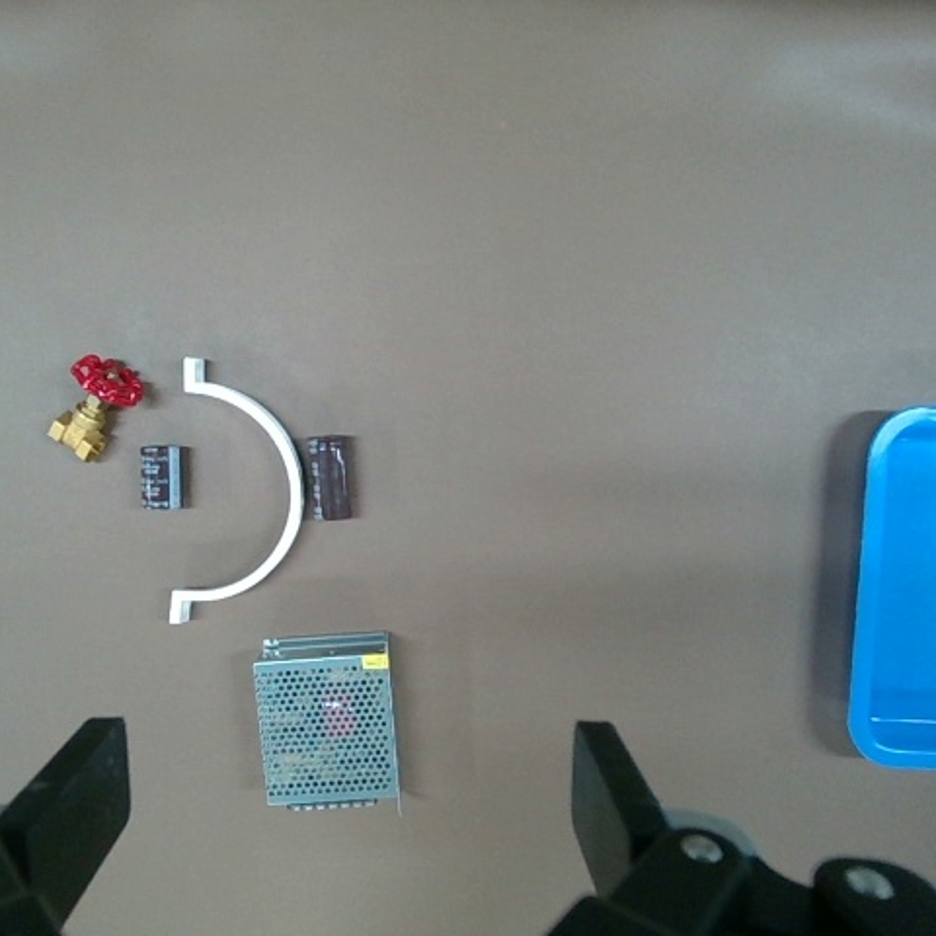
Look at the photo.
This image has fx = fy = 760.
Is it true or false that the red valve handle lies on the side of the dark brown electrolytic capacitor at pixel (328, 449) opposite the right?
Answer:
true
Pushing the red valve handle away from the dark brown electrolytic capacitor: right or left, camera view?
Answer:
left
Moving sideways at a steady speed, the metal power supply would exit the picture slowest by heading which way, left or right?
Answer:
right
